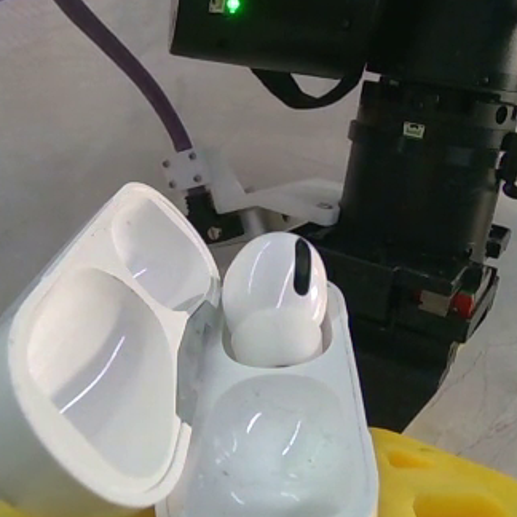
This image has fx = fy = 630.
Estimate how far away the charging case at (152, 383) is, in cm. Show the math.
True span ≈ 3.7 cm
Edge pixels: (14, 303), (376, 514)
Span in the image = sqrt((376 - 14)^2 + (514 - 303)^2) = 419 px
Depth = focal length * true span / span in the image = 630 * 3.7 / 419 = 5.6 cm
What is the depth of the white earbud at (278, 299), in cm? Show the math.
True span ≈ 1.4 cm
Edge pixels: (222, 299), (326, 299)
Span in the image = 326 - 222 = 104 px
Depth = focal length * true span / span in the image = 630 * 1.4 / 104 = 8.5 cm
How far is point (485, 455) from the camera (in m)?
0.276
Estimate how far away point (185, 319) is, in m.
0.078
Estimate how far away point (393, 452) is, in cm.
7.7
